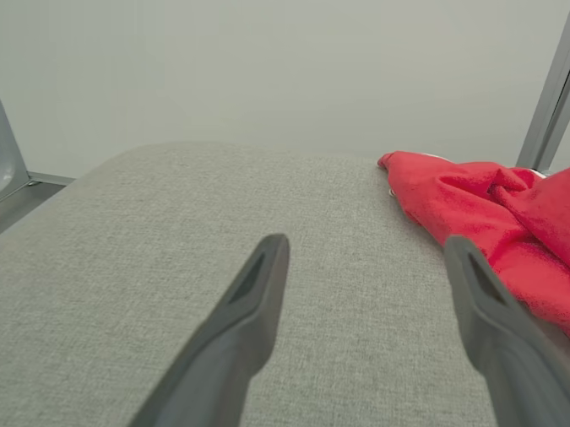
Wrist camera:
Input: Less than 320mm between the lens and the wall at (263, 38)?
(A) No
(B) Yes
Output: A
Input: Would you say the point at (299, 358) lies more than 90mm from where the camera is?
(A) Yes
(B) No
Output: A
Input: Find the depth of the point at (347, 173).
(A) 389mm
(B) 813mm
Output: A
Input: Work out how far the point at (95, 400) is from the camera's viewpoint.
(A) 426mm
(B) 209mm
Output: B
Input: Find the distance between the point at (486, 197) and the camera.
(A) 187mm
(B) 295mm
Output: B
